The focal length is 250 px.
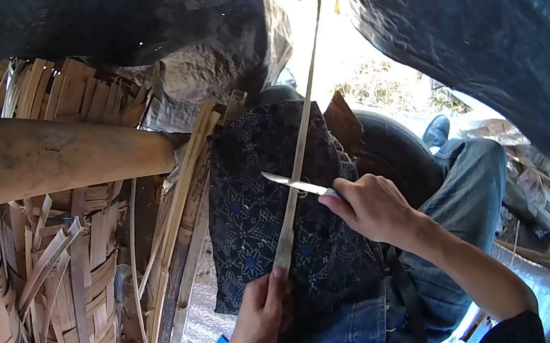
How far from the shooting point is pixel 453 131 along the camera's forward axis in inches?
38.42

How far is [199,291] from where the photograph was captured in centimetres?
49.5

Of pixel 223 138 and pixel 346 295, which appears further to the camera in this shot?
pixel 223 138

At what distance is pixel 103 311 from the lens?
390 millimetres

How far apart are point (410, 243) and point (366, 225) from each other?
63 mm

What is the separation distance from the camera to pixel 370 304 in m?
0.286

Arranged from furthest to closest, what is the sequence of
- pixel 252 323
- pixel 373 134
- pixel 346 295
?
pixel 373 134
pixel 346 295
pixel 252 323

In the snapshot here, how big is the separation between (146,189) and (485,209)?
28.22 inches

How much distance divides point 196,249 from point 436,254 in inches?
17.16

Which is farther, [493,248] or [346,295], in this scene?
[493,248]

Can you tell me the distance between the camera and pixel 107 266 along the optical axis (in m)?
0.406

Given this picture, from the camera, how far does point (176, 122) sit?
0.728 m

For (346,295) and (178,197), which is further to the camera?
(178,197)

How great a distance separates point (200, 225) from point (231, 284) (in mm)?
169

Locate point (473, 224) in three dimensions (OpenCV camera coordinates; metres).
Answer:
(0.336, 0.089, 0.312)

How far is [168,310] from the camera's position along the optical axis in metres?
0.493

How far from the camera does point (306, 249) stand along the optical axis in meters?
0.319

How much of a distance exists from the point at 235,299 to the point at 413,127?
987 millimetres

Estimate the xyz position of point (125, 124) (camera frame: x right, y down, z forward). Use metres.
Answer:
(-0.277, -0.088, 0.393)

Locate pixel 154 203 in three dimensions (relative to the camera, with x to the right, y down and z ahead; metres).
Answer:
(-0.289, 0.075, 0.538)

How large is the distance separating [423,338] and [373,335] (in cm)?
10.4

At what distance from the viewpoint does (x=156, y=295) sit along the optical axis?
50.1 centimetres

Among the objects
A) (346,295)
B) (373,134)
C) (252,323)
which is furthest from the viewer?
(373,134)
